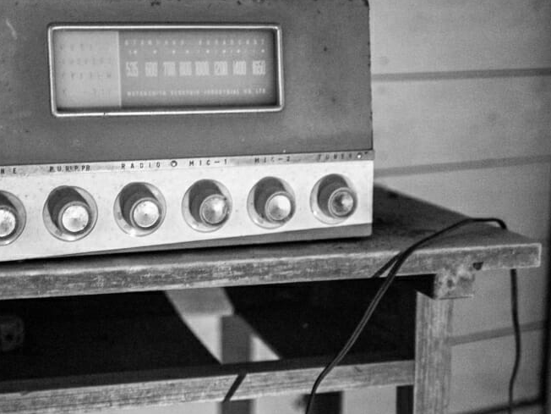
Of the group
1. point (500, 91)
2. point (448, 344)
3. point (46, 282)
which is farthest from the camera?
point (500, 91)

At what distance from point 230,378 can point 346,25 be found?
430 millimetres

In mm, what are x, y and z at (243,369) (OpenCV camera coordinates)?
(-37, 190, 1184)

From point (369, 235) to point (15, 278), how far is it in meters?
0.43

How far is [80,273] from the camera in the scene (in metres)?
1.05

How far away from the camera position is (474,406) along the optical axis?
2.19 meters

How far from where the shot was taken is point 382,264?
1.16 metres

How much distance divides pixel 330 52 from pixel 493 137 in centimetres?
100

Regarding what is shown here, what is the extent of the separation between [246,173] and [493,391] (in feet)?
4.08

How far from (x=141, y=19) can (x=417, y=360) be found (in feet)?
1.73

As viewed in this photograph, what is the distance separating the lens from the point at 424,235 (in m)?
1.25

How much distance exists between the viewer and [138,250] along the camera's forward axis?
3.62ft

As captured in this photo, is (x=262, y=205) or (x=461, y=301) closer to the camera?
(x=262, y=205)

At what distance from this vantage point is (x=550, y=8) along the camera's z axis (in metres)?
2.11

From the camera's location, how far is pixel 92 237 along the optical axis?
1.08 meters

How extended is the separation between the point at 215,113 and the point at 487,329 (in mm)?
1211

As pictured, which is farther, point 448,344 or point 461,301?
point 461,301

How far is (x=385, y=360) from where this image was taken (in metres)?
1.25

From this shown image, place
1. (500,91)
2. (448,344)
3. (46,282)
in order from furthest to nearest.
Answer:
1. (500,91)
2. (448,344)
3. (46,282)

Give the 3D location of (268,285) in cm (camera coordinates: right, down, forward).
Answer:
(-1, 13, 168)

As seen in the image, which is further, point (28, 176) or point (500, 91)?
point (500, 91)

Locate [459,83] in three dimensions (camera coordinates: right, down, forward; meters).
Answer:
(0.36, -0.24, 2.04)

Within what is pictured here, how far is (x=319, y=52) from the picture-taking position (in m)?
1.18
